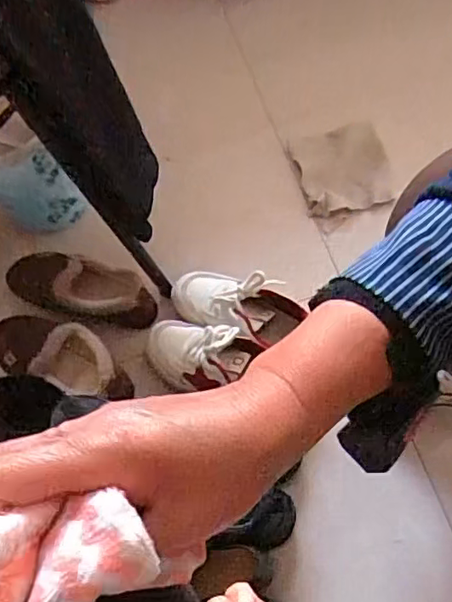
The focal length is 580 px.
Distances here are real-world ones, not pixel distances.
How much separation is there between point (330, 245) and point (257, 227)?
136 mm

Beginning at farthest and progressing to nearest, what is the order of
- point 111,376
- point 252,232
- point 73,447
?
point 252,232 → point 111,376 → point 73,447

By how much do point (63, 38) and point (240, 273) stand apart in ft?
1.379

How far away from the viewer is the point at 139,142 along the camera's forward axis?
79.6cm

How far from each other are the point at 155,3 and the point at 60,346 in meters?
0.722

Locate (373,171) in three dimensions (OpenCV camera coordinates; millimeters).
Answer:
(263, -218, 1046)

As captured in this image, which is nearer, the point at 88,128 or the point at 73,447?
the point at 73,447

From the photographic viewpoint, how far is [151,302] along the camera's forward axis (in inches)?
36.78

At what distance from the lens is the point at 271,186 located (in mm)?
1065

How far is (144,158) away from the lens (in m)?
0.805

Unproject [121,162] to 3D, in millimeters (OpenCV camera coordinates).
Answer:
(-122, -162, 791)

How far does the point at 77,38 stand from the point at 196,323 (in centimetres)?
37.9

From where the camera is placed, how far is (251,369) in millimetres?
281

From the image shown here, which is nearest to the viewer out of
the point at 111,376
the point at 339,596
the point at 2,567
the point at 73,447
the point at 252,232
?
the point at 2,567

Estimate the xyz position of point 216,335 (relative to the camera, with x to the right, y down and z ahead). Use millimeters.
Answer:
(-9, 52, 817)

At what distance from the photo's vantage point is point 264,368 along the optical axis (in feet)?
0.912

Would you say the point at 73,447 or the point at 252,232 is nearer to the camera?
the point at 73,447

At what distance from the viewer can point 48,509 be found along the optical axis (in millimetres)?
220

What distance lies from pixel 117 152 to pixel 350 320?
1.866 ft

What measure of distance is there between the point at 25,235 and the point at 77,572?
0.920m

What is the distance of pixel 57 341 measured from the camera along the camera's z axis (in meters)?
0.906

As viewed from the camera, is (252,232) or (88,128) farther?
(252,232)

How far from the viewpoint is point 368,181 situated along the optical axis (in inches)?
41.22
